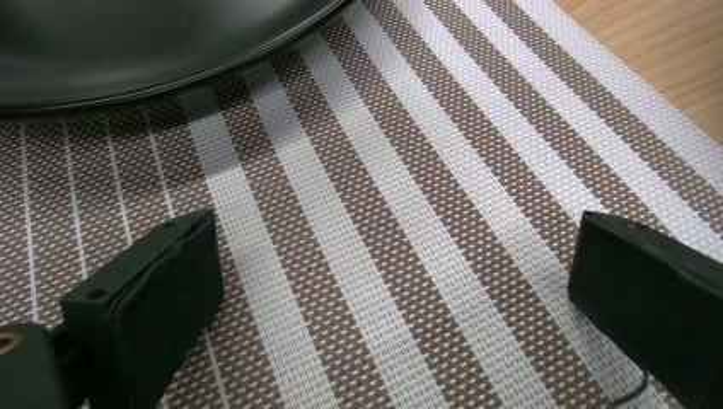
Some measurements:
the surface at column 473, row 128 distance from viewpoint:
0.12 meters
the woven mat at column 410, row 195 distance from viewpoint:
0.11 meters
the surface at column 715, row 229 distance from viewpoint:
0.10 meters
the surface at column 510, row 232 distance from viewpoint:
0.10 meters
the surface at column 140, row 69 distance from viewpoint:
0.12 meters
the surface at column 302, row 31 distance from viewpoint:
0.10 meters
